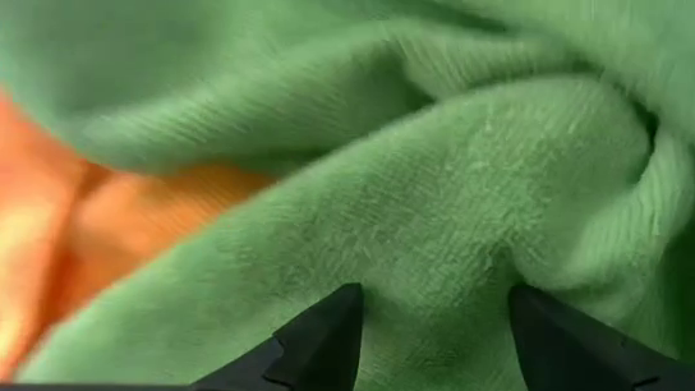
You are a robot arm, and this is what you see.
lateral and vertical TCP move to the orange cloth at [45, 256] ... left by 11.2 cm; up by 1.0 cm
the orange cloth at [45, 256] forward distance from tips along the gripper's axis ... 1.0 cm
